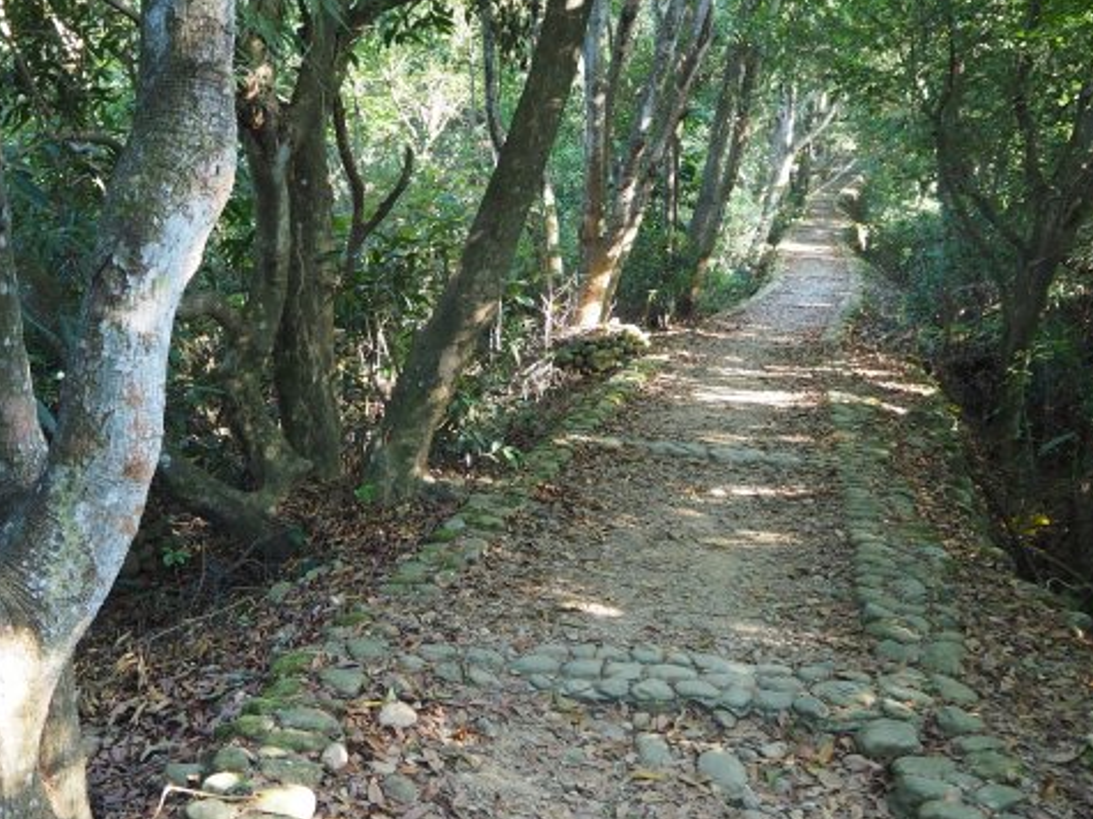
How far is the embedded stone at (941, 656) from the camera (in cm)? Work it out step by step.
Edges: (923, 658), (962, 658)
Actual span ≈ 18.9 cm
Apparent span = 962 - 923 = 39 px
Focal length ≈ 940 px
Depth = focal length * actual span / apparent span = 940 * 18.9 / 39 = 455.5 cm
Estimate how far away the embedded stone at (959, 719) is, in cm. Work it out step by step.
Edges: (936, 725), (981, 720)
Actual span ≈ 19.4 cm
Apparent span = sqrt((981 - 936)^2 + (725 - 720)^2) = 45 px
Depth = focal length * actual span / apparent span = 940 * 19.4 / 45 = 405.2 cm
